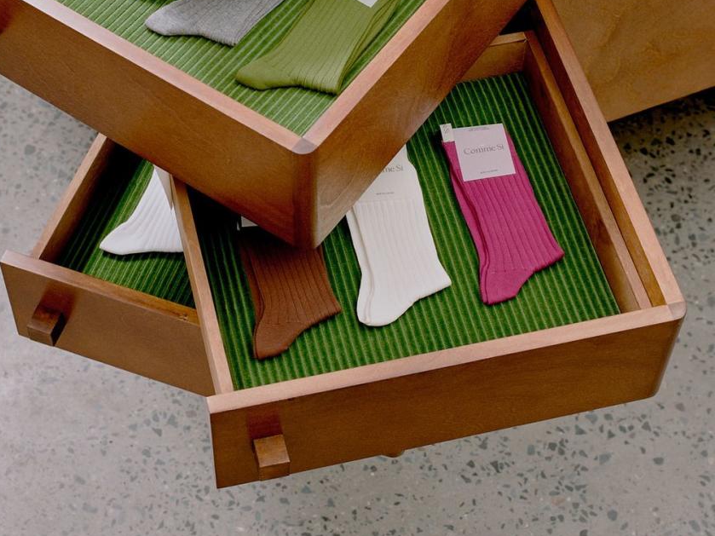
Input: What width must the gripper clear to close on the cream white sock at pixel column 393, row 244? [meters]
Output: Around 0.110 m, I'd say.
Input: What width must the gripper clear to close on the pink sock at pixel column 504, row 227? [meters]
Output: Around 0.098 m, I'd say.
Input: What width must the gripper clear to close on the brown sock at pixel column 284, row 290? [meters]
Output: Around 0.101 m, I'd say.
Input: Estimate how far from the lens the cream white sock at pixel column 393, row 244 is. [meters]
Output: Its depth is about 2.555 m.
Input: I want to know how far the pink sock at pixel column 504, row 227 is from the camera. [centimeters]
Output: Close to 256.6 cm.
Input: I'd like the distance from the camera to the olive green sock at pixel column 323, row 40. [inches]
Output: Roughly 97.4 in.
